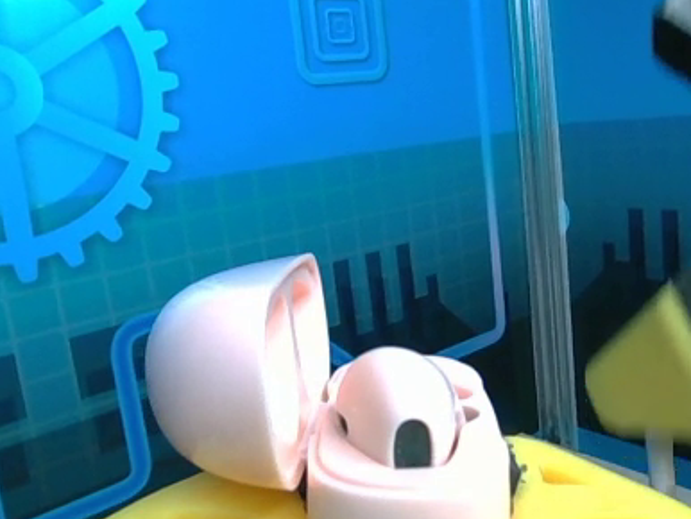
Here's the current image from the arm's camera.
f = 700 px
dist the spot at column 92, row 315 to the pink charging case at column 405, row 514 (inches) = 22.1
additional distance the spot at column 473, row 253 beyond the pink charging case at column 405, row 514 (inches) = 30.7
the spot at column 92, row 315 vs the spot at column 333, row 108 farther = spot at column 333, row 108
